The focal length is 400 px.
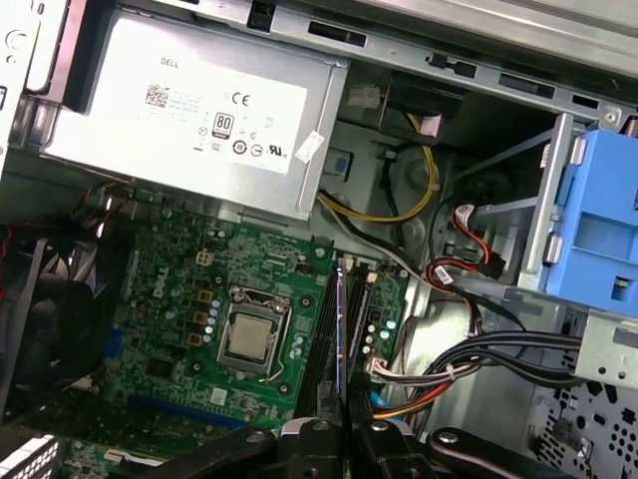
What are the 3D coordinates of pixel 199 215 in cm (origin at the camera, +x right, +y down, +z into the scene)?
(-9.9, -2.5, 33.1)

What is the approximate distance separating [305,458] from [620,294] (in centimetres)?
17.5

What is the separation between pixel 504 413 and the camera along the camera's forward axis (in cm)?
35.6

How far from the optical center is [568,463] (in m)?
0.306

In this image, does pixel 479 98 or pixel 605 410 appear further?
pixel 605 410

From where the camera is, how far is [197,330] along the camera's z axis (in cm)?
32.9

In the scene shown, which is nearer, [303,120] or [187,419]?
[303,120]

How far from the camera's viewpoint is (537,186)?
0.672 ft

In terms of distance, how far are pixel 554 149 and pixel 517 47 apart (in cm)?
5.0

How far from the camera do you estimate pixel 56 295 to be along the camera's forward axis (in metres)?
0.214

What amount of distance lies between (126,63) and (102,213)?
0.382ft

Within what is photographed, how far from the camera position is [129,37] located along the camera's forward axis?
18.8 cm

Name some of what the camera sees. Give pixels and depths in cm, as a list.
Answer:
- power supply [199, 111]: 18.9 cm
- CPU socket [248, 333]: 32.5 cm
- motherboard [189, 329]: 33.0 cm

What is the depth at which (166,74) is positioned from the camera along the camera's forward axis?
18.9 cm

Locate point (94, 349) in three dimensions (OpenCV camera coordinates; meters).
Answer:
(-0.150, 0.070, 0.262)

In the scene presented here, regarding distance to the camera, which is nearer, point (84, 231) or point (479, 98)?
point (479, 98)

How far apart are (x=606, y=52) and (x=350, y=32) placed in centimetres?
11.6

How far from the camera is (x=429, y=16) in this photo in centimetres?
17.5
